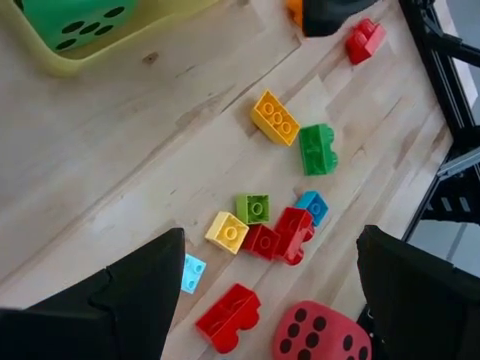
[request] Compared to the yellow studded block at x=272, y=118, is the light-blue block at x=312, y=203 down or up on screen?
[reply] down
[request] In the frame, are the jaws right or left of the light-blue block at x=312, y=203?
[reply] left
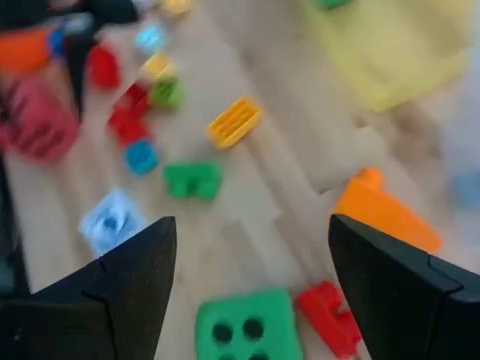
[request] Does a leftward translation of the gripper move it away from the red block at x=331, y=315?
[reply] Yes.
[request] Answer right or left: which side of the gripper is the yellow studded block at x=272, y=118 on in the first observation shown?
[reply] right
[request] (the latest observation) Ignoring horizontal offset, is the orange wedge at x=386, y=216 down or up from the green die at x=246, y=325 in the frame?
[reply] up
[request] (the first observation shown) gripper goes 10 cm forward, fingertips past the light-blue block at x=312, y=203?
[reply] No.
